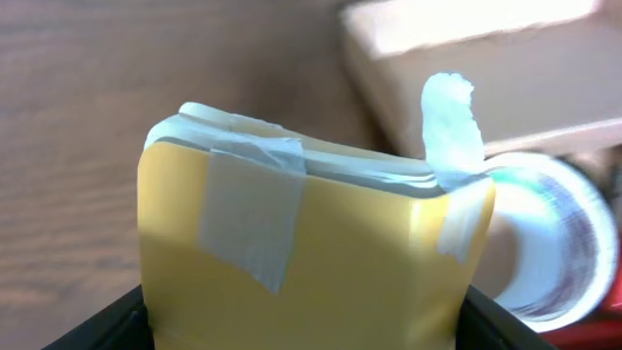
Which one is farther, camera-wise: the surface at (538, 11) or the surface at (193, 226)?
a: the surface at (538, 11)
b: the surface at (193, 226)
a
Give the depth of the surface at (391, 37) relative to the camera.
a: 0.316 meters
b: 0.209 meters
a
What is the true 3D distance from the surface at (356, 199) to the surface at (84, 154)?
a: 0.061 meters
b: 0.131 meters
c: 0.606 meters
d: 0.281 meters
d
